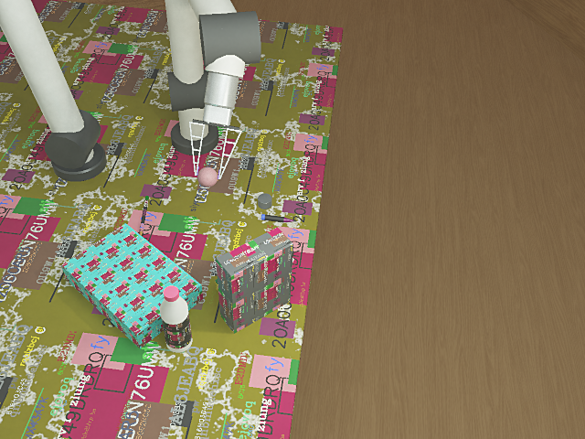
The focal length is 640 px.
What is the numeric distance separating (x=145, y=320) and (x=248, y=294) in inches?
8.93

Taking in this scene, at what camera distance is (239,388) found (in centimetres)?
132.2

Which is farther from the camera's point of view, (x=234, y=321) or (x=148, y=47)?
(x=148, y=47)

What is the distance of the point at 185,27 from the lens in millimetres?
1593

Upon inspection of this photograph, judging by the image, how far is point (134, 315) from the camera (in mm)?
1369

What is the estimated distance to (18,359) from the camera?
1348 millimetres

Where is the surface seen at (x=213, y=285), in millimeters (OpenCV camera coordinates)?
(-185, 155, 1500)

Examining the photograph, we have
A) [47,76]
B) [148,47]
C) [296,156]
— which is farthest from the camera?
[148,47]

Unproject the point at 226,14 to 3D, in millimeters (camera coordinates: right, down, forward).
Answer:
(-132, -409, 1279)

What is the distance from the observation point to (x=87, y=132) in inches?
65.99

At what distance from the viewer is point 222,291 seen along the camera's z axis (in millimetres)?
1351

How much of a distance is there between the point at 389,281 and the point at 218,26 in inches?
61.83

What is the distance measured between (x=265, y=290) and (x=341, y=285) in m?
1.222

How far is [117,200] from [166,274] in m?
0.338

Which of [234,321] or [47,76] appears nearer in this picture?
[234,321]

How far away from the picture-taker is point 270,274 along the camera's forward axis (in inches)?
53.12

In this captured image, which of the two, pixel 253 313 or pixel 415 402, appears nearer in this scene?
pixel 253 313

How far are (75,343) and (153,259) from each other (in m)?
0.248

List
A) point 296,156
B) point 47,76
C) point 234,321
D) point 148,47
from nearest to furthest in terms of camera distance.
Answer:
point 234,321 → point 47,76 → point 296,156 → point 148,47

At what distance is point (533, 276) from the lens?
263.6 cm

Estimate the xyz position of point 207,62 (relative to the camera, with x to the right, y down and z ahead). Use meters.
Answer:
(-0.171, -0.313, 1.284)

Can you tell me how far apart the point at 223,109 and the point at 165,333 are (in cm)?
47.9

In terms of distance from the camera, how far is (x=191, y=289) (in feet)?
4.666
